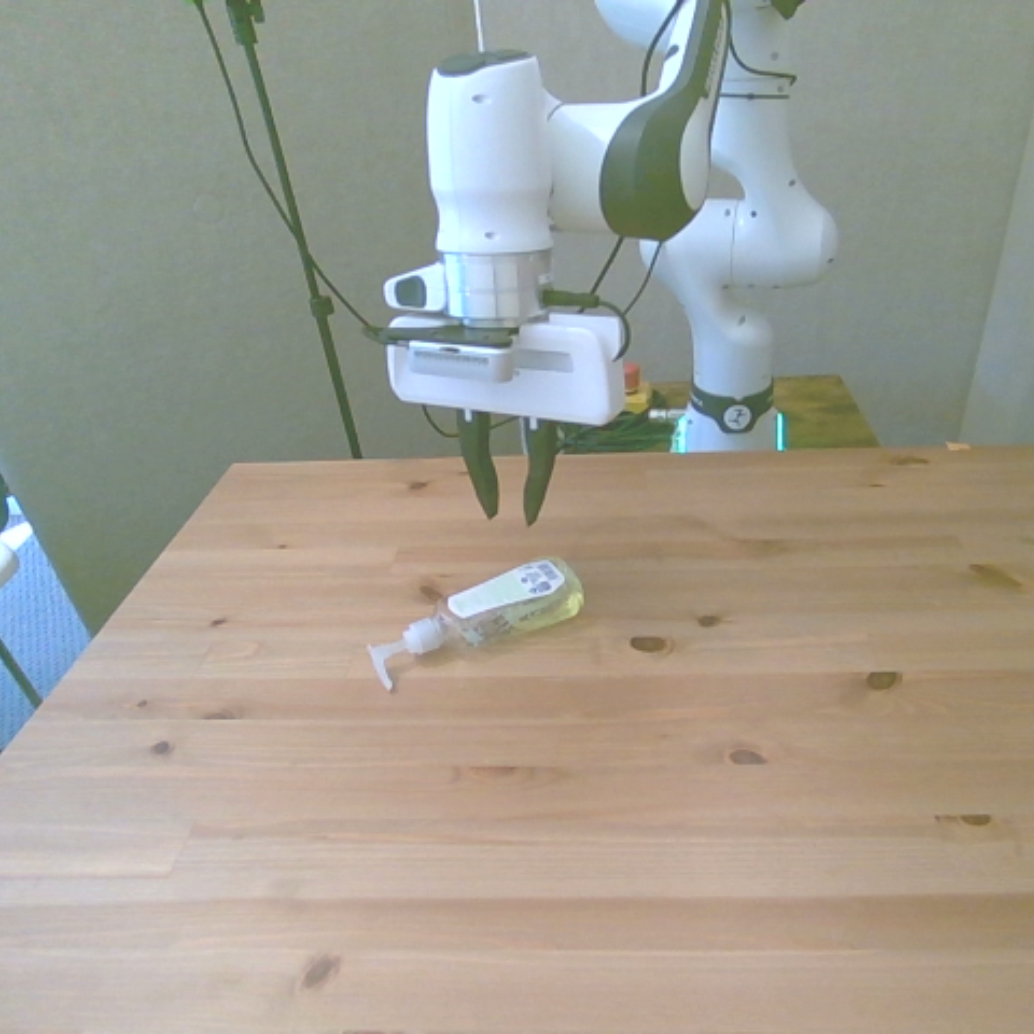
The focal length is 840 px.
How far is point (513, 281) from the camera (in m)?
0.607
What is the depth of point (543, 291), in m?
0.628
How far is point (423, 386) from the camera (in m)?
0.690
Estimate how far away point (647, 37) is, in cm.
73.5
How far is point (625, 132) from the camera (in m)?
0.600
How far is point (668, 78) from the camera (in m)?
0.633
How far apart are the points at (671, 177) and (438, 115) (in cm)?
16.6
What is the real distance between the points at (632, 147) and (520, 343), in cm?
16.0
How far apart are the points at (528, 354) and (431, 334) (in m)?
0.087
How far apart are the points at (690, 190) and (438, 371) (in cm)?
23.9
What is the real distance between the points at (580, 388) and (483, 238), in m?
0.127
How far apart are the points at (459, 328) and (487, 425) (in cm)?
8.8
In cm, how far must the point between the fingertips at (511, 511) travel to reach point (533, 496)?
3.3
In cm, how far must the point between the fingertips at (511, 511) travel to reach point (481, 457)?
5.5
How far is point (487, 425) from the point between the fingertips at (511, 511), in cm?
7.8
